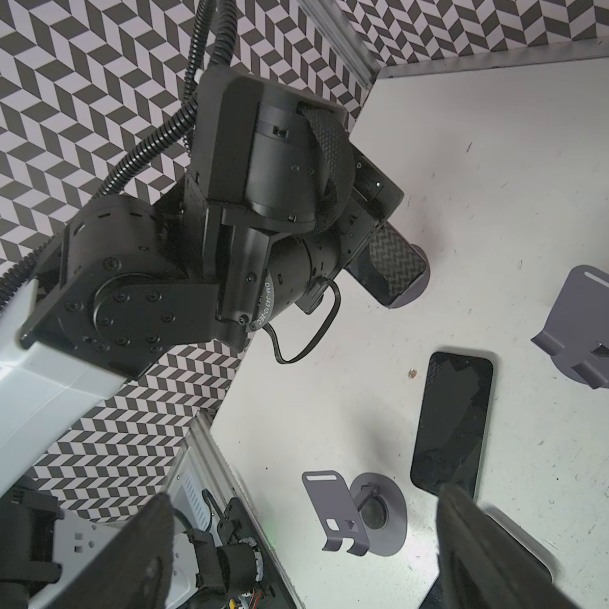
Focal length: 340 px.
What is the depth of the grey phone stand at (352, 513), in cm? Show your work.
True size ≈ 10.5 cm
Endpoints: (317, 513), (406, 513)
Size in pixels = 406 − 317 = 89 px
Distance = focal length × true size / size in pixels = 340 × 10.5 / 89 = 40.1 cm
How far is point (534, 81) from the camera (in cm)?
40.5
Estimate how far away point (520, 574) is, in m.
0.061
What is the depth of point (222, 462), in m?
0.644
